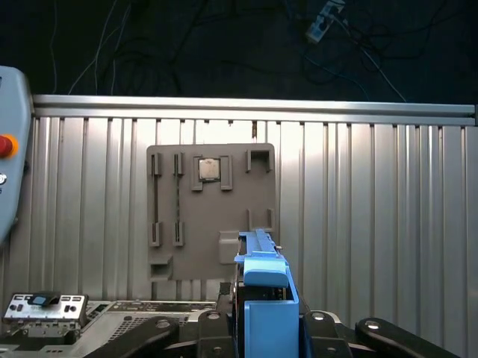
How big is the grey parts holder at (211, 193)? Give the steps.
True size ≈ 21.6 cm
Edge pixels: (210, 145), (212, 278)
Apparent size = √((212 - 210)² + (278 - 145)²) = 133 px
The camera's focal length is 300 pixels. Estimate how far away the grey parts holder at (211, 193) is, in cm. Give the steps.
Distance from the camera = focal length × true size / apparent size = 300 × 21.6 / 133 = 48.7 cm
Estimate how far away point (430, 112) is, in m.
0.501
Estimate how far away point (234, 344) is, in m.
0.092
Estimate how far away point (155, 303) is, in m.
0.460
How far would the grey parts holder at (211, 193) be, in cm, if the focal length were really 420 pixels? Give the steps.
Distance from the camera = focal length × true size / apparent size = 420 × 21.6 / 133 = 68.2 cm
